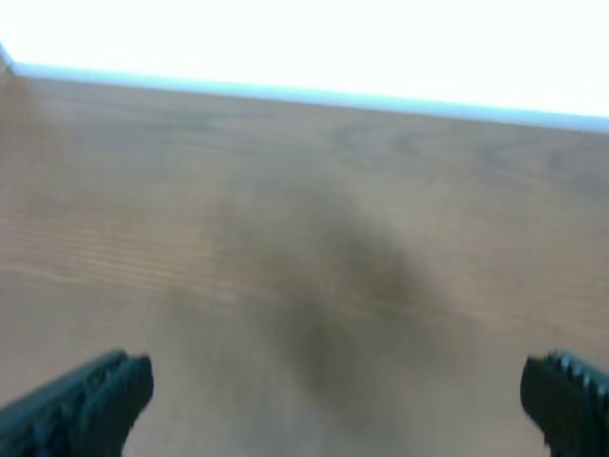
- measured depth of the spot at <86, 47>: 24.7 inches
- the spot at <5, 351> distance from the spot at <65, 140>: 11.2 inches
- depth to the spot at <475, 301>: 16.2 inches
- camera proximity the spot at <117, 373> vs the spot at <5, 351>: the spot at <117, 373>
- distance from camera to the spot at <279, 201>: 19.5 inches
